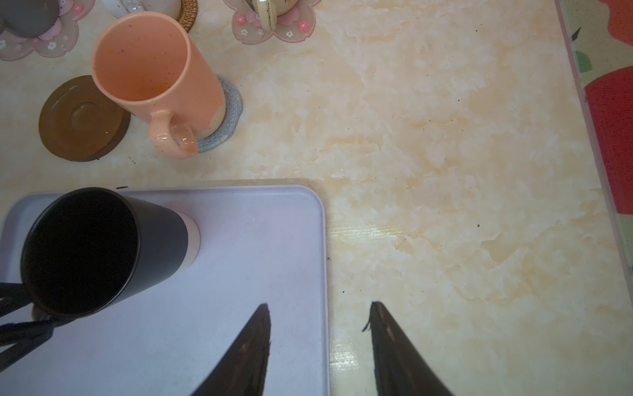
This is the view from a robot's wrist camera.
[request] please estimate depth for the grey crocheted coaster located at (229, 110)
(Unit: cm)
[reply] 29 cm.
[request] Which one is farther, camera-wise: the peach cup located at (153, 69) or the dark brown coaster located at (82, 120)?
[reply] The dark brown coaster sits farther back.
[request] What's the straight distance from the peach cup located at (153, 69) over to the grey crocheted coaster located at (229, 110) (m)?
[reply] Approximately 0.09 m.
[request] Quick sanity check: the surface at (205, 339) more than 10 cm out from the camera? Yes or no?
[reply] Yes
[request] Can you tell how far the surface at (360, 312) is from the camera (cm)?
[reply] Roughly 25 cm.
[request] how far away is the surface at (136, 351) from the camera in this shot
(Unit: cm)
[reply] About 25 cm.
